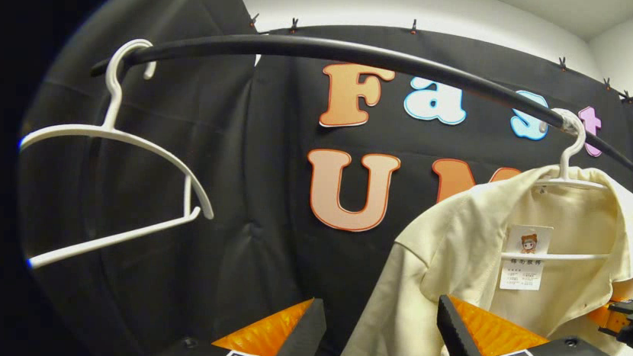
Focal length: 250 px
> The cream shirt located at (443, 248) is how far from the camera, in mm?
230 mm.
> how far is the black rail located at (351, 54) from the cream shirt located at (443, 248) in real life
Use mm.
235 mm.
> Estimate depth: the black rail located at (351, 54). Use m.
0.151 m.
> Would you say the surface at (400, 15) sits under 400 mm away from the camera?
No.
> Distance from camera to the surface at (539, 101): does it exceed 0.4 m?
Yes.
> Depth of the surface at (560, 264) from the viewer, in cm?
15.0 cm.
